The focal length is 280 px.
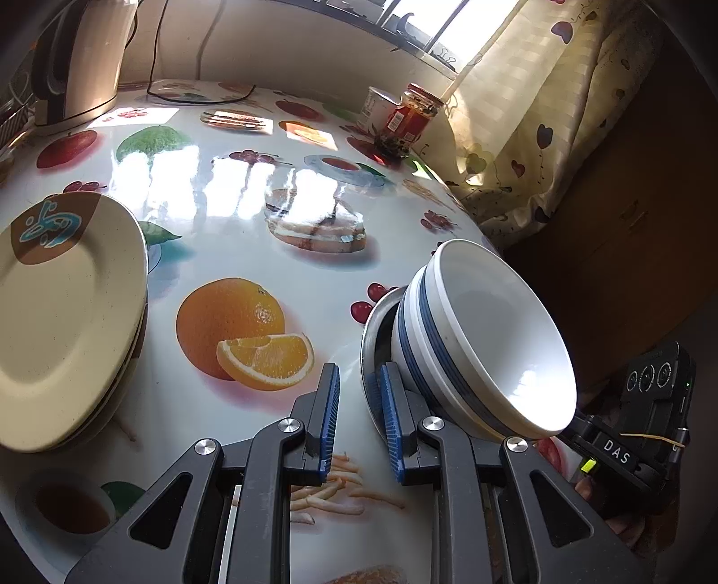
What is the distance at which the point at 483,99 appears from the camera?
44.0cm

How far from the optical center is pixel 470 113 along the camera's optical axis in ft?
1.550

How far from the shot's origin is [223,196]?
0.193 meters

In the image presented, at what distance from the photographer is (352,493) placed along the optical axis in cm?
11.9

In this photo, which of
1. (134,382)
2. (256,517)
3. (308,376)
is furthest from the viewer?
(308,376)

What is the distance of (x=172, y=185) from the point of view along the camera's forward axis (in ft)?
0.568

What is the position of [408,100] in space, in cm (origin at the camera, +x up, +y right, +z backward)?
(31.0, 7.9, -33.9)

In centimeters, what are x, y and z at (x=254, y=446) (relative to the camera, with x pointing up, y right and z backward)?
(-4.1, -2.9, -6.6)

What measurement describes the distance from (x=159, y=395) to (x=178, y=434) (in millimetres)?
21

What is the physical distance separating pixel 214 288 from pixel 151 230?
2.69 inches

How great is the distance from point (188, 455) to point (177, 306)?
0.099 metres

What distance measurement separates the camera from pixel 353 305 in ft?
0.634

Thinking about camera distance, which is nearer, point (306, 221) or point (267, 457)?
point (267, 457)

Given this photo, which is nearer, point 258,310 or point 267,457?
point 267,457

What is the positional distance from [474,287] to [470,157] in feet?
1.683

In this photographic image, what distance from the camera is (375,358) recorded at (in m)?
0.131

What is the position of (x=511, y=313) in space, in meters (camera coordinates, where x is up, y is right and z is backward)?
(-0.008, 0.100, -0.160)

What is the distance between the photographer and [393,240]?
26.6 cm

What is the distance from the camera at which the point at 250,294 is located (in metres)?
0.159

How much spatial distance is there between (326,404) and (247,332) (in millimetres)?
78

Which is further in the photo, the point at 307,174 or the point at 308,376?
the point at 307,174

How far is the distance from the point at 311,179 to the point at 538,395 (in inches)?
10.66

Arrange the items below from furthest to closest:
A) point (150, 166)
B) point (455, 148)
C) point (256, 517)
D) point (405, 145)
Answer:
point (455, 148)
point (405, 145)
point (150, 166)
point (256, 517)
